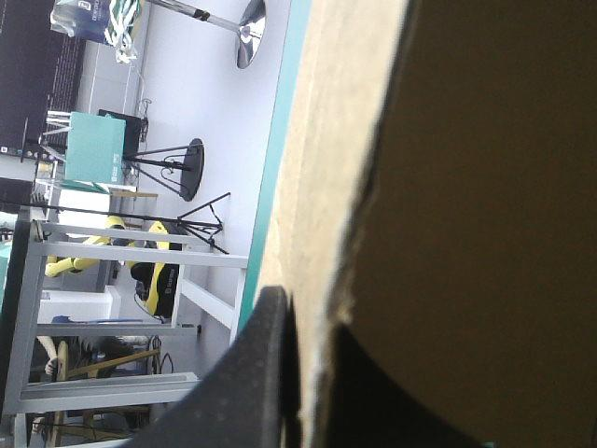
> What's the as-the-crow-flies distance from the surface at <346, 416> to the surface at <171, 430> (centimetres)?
Around 2.4 centimetres.
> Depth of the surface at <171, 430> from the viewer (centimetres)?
Around 6.1 centimetres.
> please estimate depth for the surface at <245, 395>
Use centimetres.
Around 7.1 centimetres.
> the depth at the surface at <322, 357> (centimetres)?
Around 8.3 centimetres.
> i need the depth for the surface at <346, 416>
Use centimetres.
Around 6.5 centimetres.
